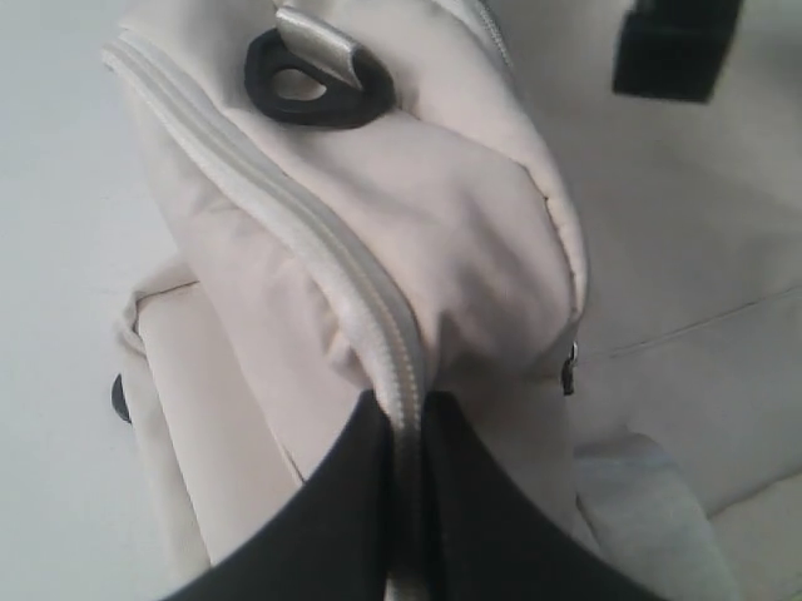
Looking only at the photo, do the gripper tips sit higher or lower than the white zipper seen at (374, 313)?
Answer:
lower
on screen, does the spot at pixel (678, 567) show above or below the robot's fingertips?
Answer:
below
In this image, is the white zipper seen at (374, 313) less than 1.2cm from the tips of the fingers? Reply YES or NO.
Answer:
NO
